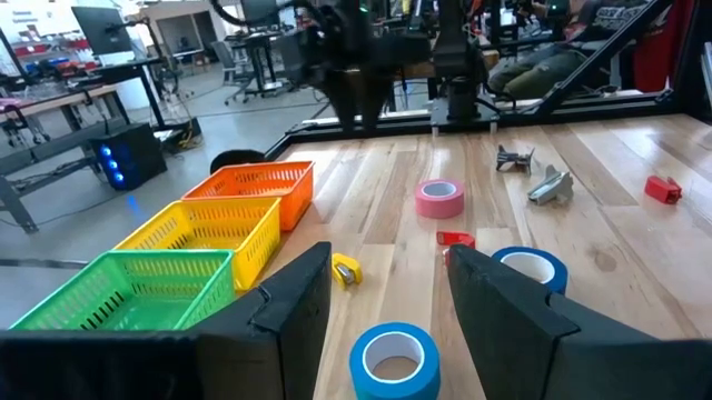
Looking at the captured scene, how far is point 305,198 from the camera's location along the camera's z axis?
50.0 cm

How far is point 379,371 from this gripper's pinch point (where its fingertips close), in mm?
182

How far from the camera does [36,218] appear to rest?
2.888 meters

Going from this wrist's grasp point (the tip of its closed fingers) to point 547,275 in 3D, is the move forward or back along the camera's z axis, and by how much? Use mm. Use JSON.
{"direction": "forward", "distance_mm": 187}

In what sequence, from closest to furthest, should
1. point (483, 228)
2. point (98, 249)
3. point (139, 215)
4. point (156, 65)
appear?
point (483, 228) < point (98, 249) < point (139, 215) < point (156, 65)

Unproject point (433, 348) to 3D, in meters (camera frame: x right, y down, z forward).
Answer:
(0.051, 0.100, 0.247)

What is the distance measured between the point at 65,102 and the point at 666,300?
12.590 feet

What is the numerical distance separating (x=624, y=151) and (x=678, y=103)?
20.4cm

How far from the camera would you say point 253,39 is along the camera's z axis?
5.263 m

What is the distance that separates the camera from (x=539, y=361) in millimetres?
62

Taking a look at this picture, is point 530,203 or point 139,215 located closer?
point 530,203

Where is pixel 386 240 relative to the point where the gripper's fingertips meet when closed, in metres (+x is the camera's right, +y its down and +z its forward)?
(0.022, 0.024, 0.307)

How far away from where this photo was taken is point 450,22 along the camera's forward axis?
1.980 ft

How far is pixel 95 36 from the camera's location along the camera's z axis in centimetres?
341.0

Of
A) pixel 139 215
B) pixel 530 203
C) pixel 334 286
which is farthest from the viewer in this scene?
pixel 139 215

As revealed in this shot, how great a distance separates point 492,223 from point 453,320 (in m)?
0.155

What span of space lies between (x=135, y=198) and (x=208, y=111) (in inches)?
99.62

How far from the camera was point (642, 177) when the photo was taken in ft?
1.487

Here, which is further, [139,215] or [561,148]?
[139,215]

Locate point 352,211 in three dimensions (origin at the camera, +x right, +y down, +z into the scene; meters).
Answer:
(-0.009, 0.011, 0.488)

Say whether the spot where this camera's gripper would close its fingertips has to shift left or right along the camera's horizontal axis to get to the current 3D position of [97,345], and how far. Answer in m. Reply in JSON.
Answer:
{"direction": "left", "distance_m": 0.035}

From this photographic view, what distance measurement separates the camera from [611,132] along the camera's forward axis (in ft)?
1.951

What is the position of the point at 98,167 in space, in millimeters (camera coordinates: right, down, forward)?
(-2440, -338, 3346)

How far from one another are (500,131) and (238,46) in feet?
17.703

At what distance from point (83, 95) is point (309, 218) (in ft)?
11.728

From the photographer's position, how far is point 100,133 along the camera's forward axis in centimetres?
319.4
